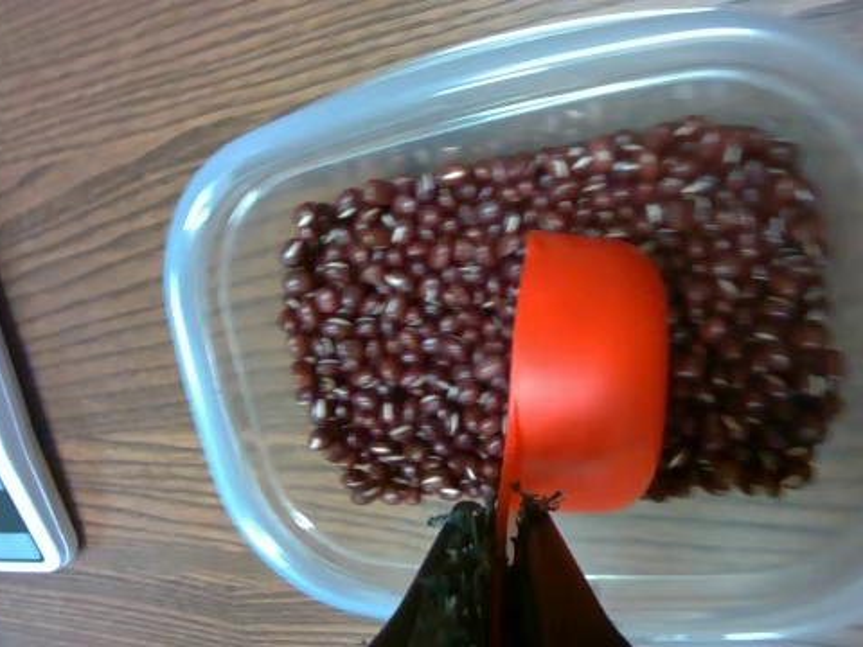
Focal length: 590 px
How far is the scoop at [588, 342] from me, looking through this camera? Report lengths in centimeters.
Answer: It's about 11cm away.
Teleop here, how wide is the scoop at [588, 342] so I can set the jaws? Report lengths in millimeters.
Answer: Maybe 33mm.
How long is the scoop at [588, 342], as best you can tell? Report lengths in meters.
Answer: Around 0.06m, longest side.
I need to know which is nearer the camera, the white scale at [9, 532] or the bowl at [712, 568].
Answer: The nearer one is the bowl.
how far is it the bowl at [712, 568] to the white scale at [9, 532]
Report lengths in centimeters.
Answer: Roughly 31cm.
